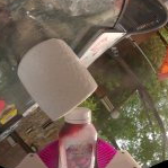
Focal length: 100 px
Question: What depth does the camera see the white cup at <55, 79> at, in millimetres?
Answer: 110 mm.

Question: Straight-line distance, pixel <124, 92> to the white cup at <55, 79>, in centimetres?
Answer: roughly 314.6 cm

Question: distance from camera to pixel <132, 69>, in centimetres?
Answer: I'd say 301.4 cm.

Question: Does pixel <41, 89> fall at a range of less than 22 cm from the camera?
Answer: Yep.

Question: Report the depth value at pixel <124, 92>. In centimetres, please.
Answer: Around 295.0 cm.

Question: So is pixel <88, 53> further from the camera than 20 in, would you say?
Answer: Nope.

